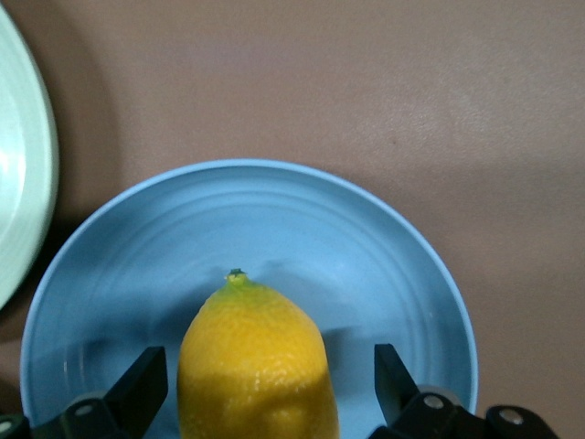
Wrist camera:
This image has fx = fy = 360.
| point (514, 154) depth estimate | 0.167 m |
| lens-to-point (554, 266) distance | 0.173 m |
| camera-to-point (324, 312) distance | 0.168 m |
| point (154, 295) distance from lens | 0.168 m |
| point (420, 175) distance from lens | 0.169 m |
